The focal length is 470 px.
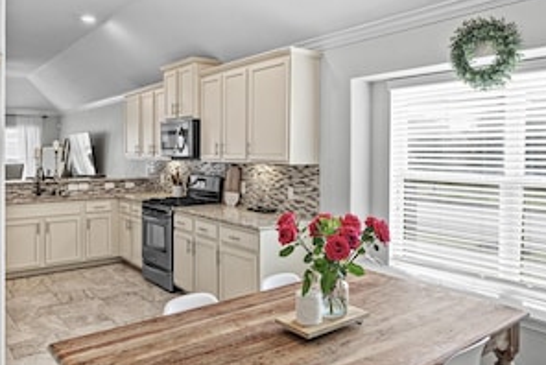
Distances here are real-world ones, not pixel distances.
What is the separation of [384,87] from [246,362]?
8.52 ft

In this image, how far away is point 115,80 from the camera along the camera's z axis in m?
6.83

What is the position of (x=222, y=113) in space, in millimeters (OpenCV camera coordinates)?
(-502, -719, 4704)

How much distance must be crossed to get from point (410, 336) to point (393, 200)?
6.12 ft

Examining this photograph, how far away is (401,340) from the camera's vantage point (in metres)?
1.86

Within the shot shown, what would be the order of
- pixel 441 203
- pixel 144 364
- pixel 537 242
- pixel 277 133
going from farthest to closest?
1. pixel 277 133
2. pixel 441 203
3. pixel 537 242
4. pixel 144 364

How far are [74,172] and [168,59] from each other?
11.7 feet

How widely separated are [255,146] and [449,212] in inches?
70.3

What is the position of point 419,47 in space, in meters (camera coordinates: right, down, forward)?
(1.02, -0.95, 3.13)

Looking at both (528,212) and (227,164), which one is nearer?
(528,212)

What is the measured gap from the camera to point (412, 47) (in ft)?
10.4

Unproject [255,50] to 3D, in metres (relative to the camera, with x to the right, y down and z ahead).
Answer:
(-0.16, -1.30, 4.48)

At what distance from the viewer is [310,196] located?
13.6ft

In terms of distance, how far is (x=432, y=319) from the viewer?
2062 millimetres

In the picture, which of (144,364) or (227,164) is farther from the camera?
(227,164)

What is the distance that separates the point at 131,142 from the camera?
675 centimetres

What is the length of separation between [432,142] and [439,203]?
44 cm

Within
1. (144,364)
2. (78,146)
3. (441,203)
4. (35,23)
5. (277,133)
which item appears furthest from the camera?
(78,146)

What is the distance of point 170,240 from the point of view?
4.91 m

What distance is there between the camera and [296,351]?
5.73ft

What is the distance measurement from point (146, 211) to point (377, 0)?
3399 mm

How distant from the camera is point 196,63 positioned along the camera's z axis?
196 inches

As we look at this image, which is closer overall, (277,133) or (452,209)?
(452,209)
